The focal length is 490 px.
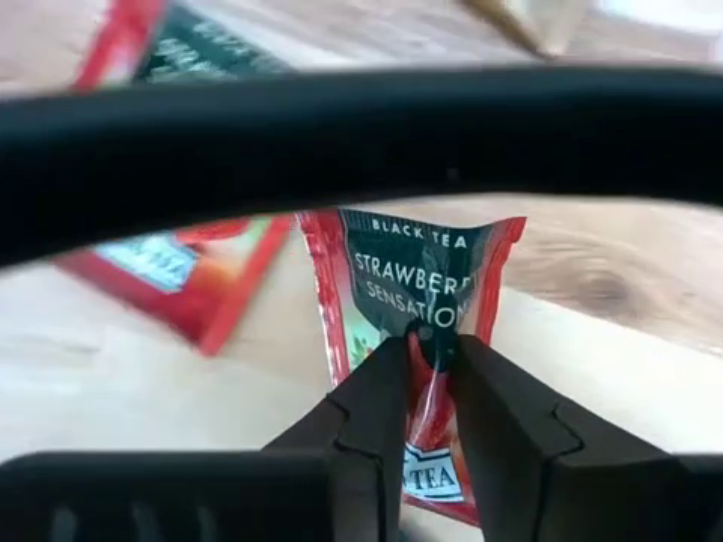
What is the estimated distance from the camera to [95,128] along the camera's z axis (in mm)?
108

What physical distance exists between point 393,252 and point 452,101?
0.134 ft

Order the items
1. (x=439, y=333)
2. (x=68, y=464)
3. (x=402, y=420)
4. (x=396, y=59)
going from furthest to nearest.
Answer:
(x=396, y=59), (x=439, y=333), (x=402, y=420), (x=68, y=464)

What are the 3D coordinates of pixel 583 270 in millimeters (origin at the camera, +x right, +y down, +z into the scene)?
(63, 0, 135)

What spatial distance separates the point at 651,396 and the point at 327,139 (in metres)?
0.117

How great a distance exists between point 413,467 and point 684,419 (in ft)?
0.289

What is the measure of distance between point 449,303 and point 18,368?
0.411 ft

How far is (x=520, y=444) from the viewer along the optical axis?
0.064 metres

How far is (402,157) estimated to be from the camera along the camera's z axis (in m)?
0.116

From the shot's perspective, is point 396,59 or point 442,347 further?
point 396,59

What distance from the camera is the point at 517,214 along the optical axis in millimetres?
137

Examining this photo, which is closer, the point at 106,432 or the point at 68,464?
the point at 68,464

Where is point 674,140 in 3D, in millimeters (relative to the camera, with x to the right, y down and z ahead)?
(80, -33, 120)

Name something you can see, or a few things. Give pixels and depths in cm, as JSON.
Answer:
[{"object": "red tea sachet", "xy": [416, 279], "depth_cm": 10.4}]

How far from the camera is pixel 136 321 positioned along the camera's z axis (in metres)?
0.141

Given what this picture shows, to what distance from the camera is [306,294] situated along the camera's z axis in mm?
138

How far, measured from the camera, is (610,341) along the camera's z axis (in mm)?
136

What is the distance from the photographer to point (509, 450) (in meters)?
0.068
